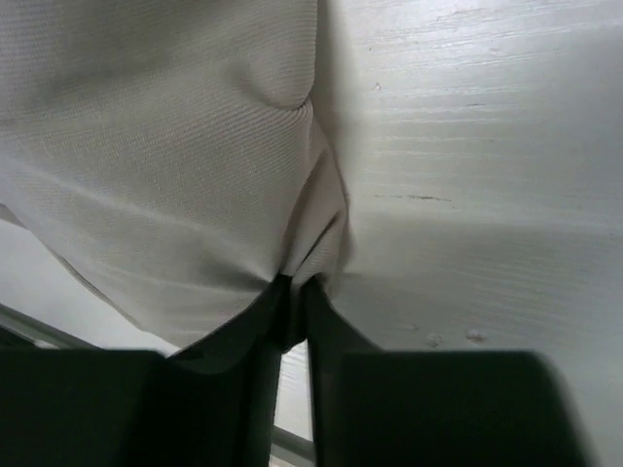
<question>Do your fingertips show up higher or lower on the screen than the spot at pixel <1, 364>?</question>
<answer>higher</answer>
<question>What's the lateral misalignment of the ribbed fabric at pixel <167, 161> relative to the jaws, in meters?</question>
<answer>0.037 m left</answer>
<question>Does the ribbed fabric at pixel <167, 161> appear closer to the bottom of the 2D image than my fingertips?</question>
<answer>no</answer>
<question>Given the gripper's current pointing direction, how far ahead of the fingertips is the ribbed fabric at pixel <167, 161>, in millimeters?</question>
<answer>9 mm</answer>
